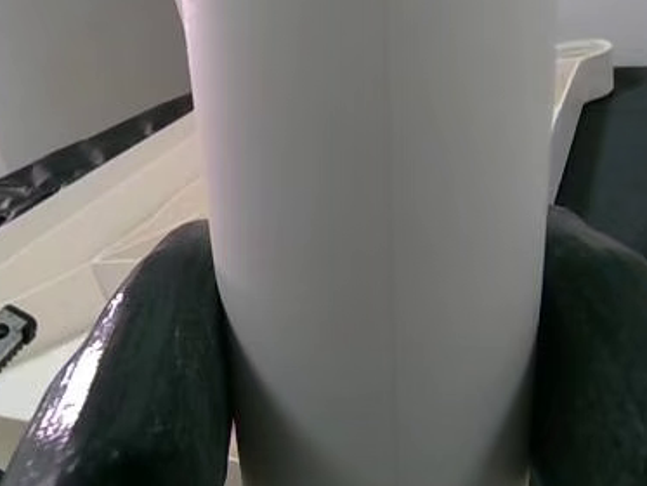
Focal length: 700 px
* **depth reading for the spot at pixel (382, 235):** 62 millimetres.
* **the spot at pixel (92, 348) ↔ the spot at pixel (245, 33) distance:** 32 millimetres.
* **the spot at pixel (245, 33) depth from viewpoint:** 60 millimetres.
